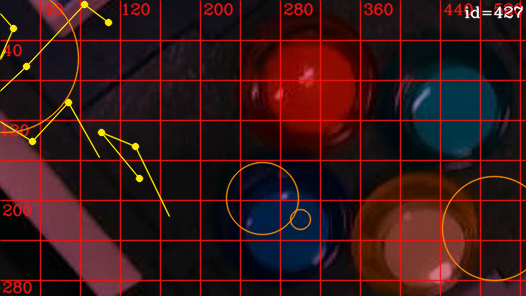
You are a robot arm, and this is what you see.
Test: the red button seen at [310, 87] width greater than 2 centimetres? Yes
